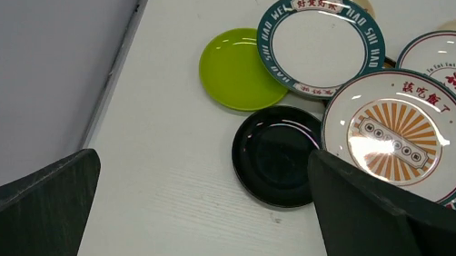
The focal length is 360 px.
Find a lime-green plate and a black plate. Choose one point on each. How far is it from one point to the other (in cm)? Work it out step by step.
Lime-green plate: pixel (235, 78), depth ≈ 56.8 cm
Black plate: pixel (273, 143), depth ≈ 51.9 cm
Gap in the image plane ≈ 11.3 cm
Depth gap = 56.8 − 51.9 = 4.9 cm
Total distance = √(gap in the image plane² + depth gap²) = √(11.3² + 4.9²) = 12.3 cm
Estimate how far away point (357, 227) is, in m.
0.097
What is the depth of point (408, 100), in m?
0.495
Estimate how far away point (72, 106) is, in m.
0.525
